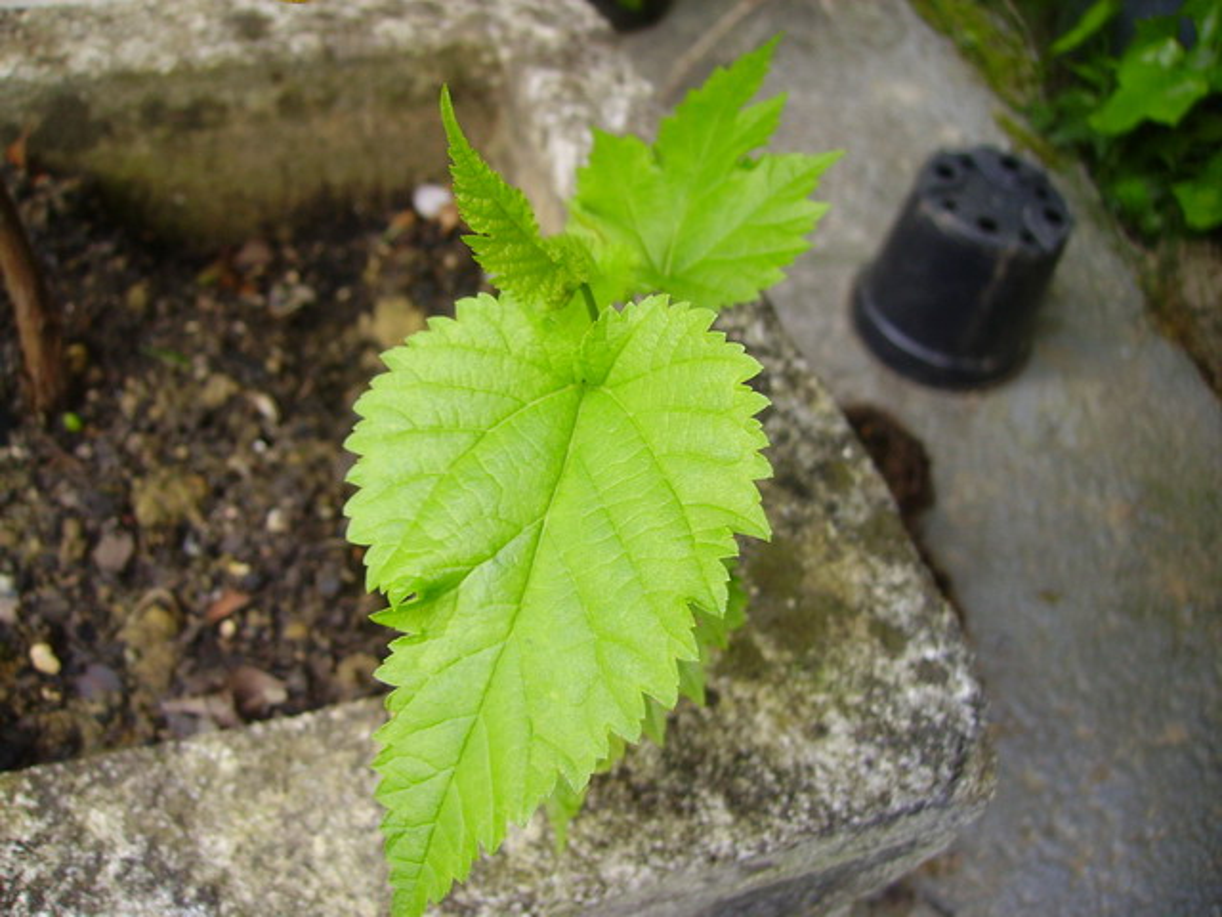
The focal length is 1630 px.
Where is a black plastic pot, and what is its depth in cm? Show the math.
Pixel: (963, 270)
Opposite edges: (909, 377), (1018, 159)
Apparent span = √((1018 - 909)² + (377 - 159)²) = 244 px
Real span ≈ 9.7 cm
Depth = focal length × real span / apparent span = 1630 × 9.7 / 244 = 64.8 cm
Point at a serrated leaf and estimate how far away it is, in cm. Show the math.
Pixel: (541, 554)
Opposite edges: (415, 910), (627, 308)
Apparent span = √((627 - 415)² + (910 - 308)²) = 638 px
Real span ≈ 13.0 cm
Depth = focal length × real span / apparent span = 1630 × 13.0 / 638 = 33.2 cm
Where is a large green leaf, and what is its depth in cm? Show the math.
Pixel: (701, 197)
Opposite edges: (600, 289), (783, 100)
Apparent span = √((783 - 600)² + (289 - 100)²) = 263 px
Real span ≈ 6.5 cm
Depth = focal length × real span / apparent span = 1630 × 6.5 / 263 = 40.3 cm
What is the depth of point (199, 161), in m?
0.51
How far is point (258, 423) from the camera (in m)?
0.50
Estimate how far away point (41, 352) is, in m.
0.46
